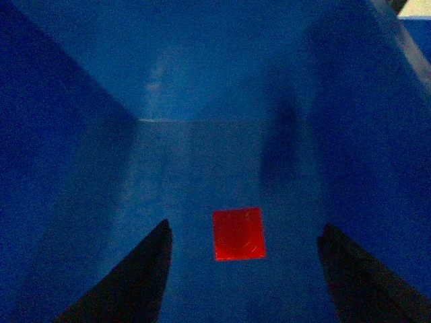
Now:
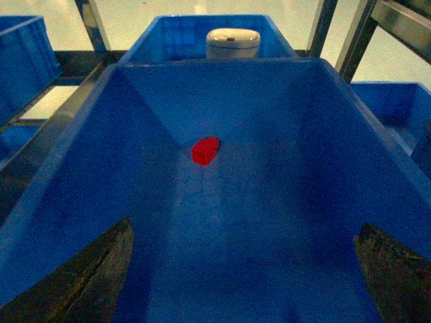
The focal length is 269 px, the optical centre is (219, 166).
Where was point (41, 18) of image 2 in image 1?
out of view
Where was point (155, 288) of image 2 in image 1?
out of view
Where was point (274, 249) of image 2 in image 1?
[249, 296]
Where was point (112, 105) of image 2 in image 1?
out of view
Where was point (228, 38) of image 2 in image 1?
out of view
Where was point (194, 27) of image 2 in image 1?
out of view
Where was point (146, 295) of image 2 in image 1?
out of view
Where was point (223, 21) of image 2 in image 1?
out of view
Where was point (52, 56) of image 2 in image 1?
out of view
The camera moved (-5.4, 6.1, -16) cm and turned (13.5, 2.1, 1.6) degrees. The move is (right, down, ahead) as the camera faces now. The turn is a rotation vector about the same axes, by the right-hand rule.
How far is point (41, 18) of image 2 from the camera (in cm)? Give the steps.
Match in image 1: out of view, so can't triangulate
Depth by eye ≈ 76.1 cm
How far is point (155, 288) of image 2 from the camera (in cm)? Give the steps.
Match in image 1: out of view, so can't triangulate
Depth by eye ≈ 34.0 cm
